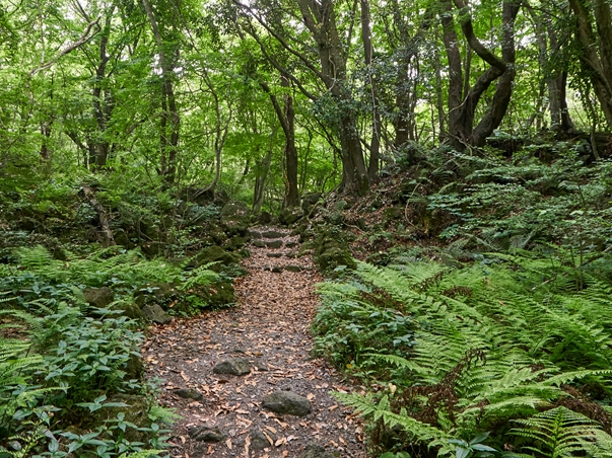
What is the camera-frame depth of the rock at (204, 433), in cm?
354.7
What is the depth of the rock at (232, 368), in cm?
473.8
